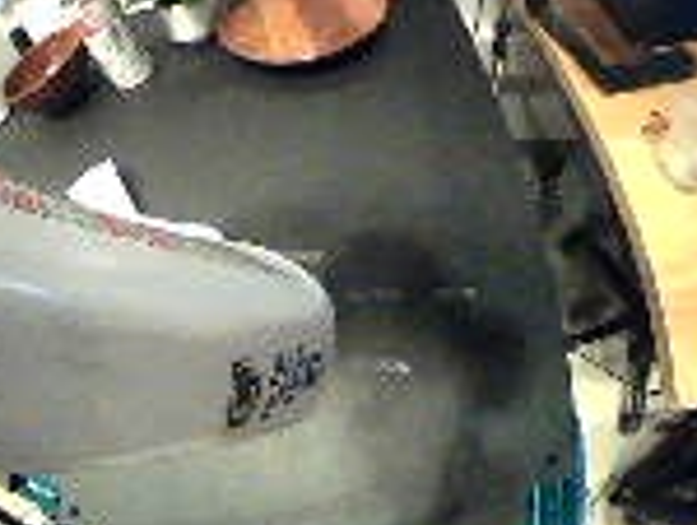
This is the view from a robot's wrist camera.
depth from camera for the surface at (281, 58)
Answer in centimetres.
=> 39.8 cm.
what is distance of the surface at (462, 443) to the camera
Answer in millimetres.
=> 287 mm.
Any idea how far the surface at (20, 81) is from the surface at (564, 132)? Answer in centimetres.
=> 149.6 cm.
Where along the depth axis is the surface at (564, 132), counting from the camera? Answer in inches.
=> 41.0 in.
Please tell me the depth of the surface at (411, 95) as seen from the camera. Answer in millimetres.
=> 414 mm.
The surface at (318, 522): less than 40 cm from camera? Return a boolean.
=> True
